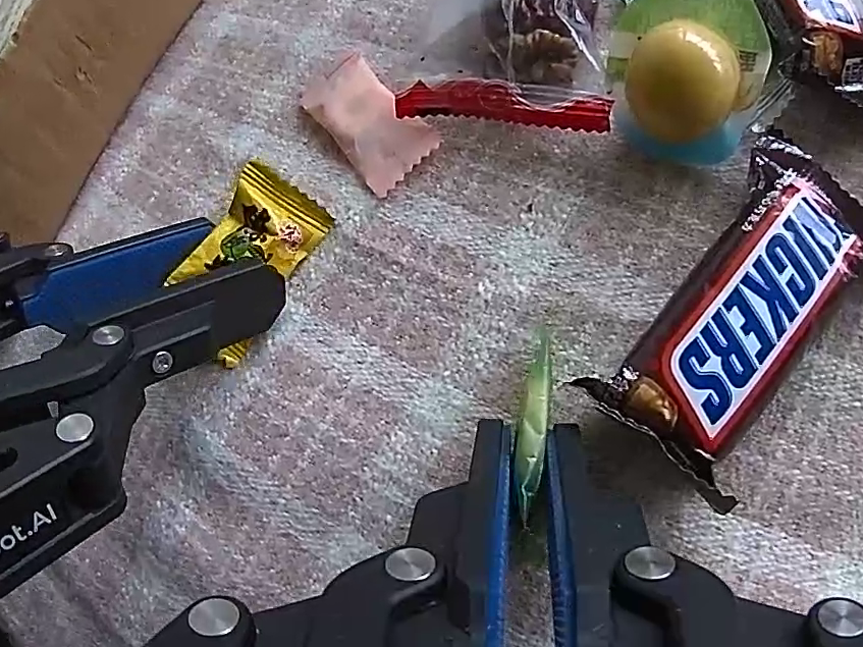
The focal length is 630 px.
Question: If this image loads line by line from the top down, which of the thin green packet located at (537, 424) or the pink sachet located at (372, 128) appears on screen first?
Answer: the pink sachet

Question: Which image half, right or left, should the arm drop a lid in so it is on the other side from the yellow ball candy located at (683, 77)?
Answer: left

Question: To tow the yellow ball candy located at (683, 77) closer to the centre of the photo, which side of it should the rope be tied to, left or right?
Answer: left

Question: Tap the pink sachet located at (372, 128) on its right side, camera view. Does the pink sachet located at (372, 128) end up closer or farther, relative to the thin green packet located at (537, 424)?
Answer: farther

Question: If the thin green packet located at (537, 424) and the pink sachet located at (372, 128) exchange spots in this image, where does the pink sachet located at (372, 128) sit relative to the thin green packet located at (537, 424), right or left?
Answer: right

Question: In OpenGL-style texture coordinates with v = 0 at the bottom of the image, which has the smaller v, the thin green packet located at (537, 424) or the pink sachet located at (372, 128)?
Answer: the thin green packet

